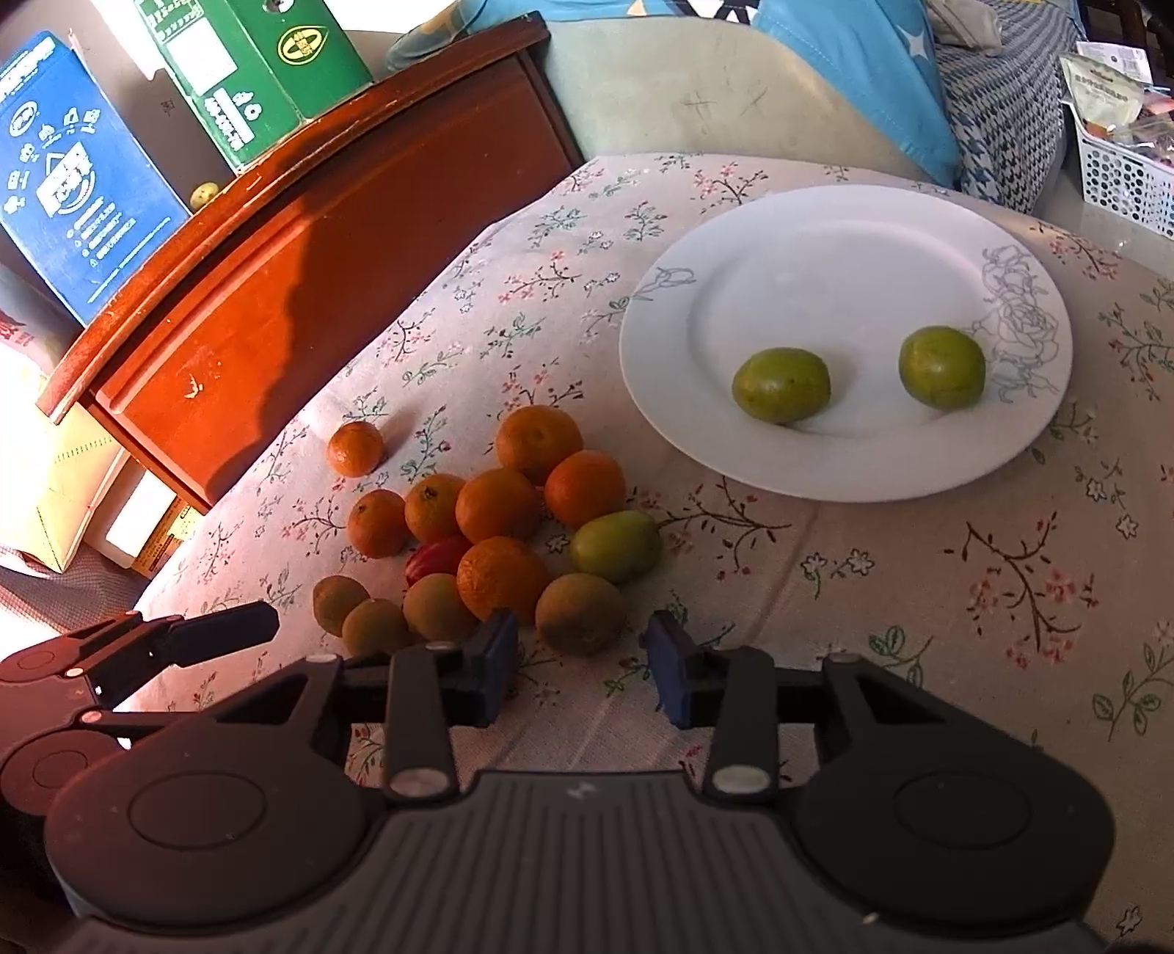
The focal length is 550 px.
<question>Can I get the width of the brownish fruit at column 579, row 613? No need to be exact.</question>
<answer>27 mm</answer>
<question>The flowered tablecloth at column 916, row 587 vs the white plate at column 843, row 243, which is nearer the lens?</question>
<answer>the flowered tablecloth</answer>
